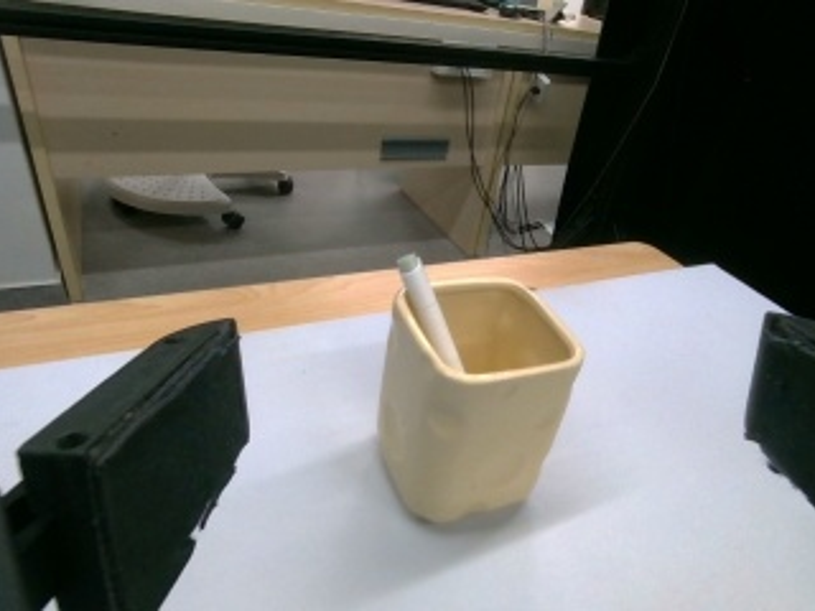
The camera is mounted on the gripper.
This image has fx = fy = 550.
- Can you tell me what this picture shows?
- A cream-coloured holder with a whitish pen-like stick in it stands on a covered table between two dark gripper fingers, with a desk, cables and a wheeled chair base behind.
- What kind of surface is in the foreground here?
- It is a wooden tabletop mostly covered by a plain, pale sheet.
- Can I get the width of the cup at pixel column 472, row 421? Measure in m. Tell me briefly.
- The physical width of the cup at pixel column 472, row 421 comes out to 0.094 meters.
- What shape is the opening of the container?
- Its opening is square with rounded corners.
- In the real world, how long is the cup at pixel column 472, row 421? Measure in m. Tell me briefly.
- At full length, the cup at pixel column 472, row 421 measures close to 0.133 meters.
